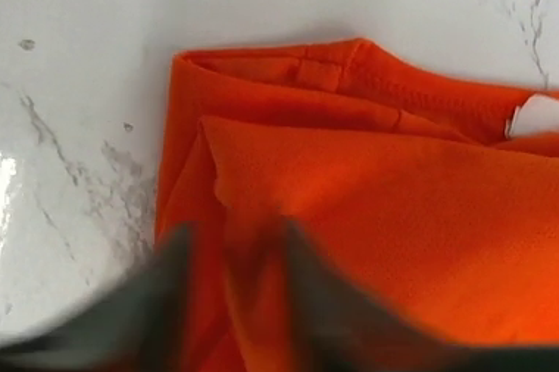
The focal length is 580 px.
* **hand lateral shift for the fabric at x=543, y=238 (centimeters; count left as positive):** -8.8
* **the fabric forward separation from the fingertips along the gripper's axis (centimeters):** 0.7
